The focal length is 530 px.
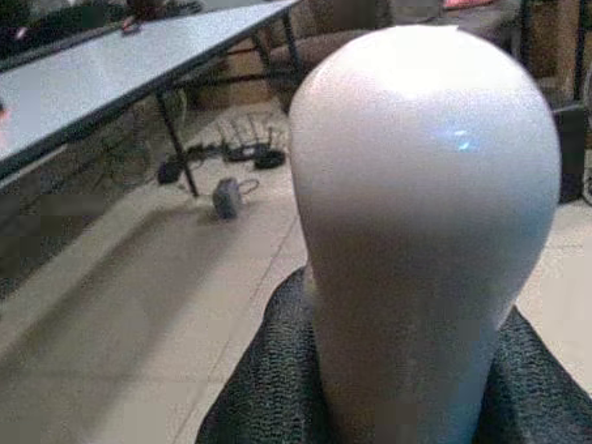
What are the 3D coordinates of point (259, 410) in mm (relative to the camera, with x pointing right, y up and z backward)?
(-4, -22, -60)

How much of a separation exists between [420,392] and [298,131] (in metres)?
0.032

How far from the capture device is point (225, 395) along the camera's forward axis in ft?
0.217

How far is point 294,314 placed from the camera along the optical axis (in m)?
0.069

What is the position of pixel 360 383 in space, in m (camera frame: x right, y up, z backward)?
(0.007, -0.017, -0.055)

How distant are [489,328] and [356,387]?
1.5 cm

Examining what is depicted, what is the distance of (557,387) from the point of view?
6.0cm

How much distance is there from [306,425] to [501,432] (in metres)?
0.023

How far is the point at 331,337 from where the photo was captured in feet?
0.181

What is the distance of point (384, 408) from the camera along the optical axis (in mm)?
56

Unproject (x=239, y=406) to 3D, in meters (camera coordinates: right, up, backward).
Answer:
(-0.007, -0.022, -0.062)

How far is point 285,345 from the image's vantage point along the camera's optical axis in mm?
65

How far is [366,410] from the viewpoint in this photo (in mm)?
57

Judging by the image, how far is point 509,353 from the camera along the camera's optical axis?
63mm

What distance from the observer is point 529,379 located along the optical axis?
0.061m
